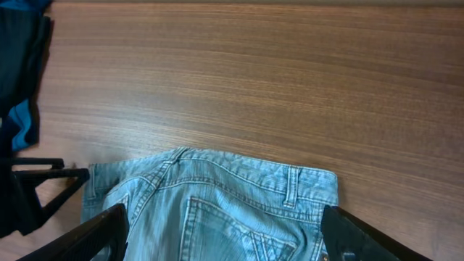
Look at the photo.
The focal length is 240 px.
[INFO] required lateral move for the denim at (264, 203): Right.
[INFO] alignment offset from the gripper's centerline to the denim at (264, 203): Right by 2 inches and down by 5 inches.
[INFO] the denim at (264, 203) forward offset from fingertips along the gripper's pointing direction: 6 inches.
